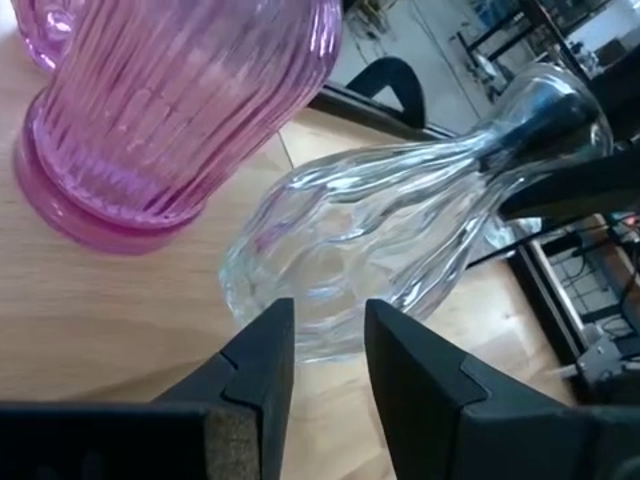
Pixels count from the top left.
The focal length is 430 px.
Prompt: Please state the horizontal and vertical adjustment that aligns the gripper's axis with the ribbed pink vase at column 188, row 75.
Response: 3.7 cm left, 5.8 cm up.

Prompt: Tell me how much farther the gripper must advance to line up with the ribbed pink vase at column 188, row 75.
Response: 2.1 cm.

